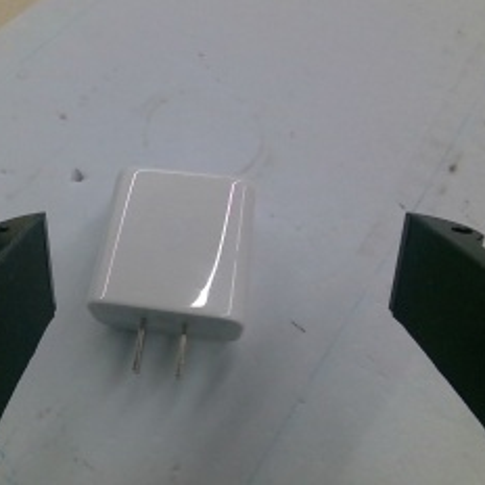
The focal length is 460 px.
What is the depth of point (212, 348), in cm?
15.0
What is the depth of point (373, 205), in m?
0.17
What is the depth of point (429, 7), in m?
0.23
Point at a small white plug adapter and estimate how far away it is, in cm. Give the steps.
Pixel: (174, 258)
Opposite edges: (164, 329), (181, 171)
Size in the image = sqrt((181 - 164)^2 + (329 - 171)^2) = 159 px
Physical size: about 5.1 cm
Depth = focal length * physical size / size in the image = 460 * 5.1 / 159 = 14.8 cm
